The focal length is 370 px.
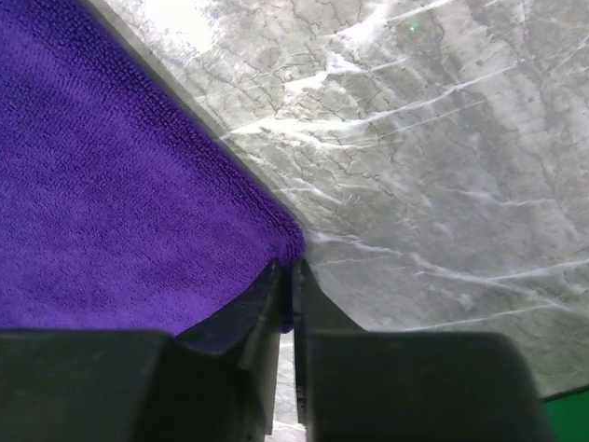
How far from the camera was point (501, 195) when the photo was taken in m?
0.121

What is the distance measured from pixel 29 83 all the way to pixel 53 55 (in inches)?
0.59

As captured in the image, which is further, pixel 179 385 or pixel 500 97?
pixel 500 97

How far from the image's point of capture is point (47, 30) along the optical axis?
0.111 m

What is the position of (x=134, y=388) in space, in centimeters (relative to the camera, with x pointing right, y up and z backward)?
(-1.4, -1.4, -3.1)

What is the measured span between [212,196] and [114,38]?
5.8cm

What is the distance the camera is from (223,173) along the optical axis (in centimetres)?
13.0

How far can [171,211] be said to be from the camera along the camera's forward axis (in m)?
0.142

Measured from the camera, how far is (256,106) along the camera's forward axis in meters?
0.117

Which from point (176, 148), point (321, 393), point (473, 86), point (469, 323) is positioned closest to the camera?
point (321, 393)

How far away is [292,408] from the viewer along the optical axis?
8.36 inches

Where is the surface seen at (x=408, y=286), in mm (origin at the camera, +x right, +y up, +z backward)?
(47, -27, -149)

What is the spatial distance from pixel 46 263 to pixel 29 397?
163 mm

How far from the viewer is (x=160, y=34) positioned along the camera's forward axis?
10.9 cm

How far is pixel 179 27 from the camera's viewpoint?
4.21 inches

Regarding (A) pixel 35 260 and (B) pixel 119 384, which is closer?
(B) pixel 119 384

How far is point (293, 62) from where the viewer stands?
0.107 metres

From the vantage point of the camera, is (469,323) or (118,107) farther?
(469,323)

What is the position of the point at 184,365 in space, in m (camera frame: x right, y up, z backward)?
(-0.012, -0.016, -0.040)

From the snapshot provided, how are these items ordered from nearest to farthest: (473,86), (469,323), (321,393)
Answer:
(321,393), (473,86), (469,323)

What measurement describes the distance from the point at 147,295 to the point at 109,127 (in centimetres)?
7.9

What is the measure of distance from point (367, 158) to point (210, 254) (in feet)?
0.245

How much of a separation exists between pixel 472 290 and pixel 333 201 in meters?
0.068
